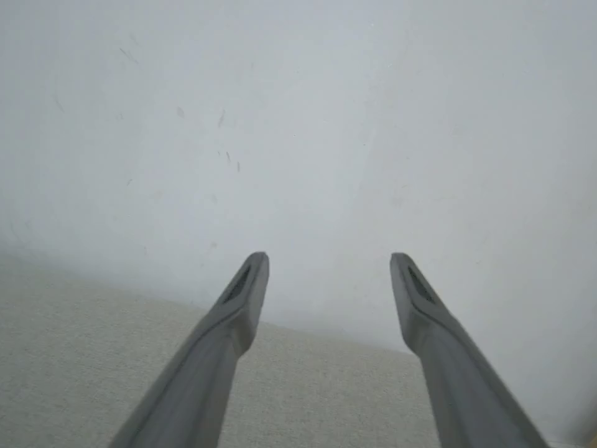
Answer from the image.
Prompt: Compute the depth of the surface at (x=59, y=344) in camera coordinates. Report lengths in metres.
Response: 0.360

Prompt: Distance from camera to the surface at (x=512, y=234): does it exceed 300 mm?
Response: yes

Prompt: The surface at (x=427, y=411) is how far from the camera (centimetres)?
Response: 35.5

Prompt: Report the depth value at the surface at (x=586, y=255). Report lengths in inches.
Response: 17.9

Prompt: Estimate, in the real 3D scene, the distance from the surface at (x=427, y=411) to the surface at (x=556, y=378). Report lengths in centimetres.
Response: 42.1

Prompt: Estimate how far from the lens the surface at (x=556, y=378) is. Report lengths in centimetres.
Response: 55.2

